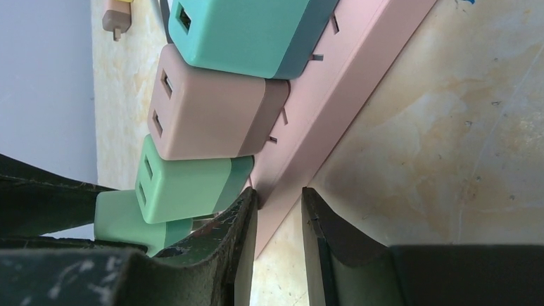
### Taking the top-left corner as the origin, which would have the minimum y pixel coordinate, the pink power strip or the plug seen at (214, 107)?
The pink power strip

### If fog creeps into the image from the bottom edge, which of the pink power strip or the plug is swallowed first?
The plug

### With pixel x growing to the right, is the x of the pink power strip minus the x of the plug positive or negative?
Positive

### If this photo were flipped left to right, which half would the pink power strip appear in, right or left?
Left

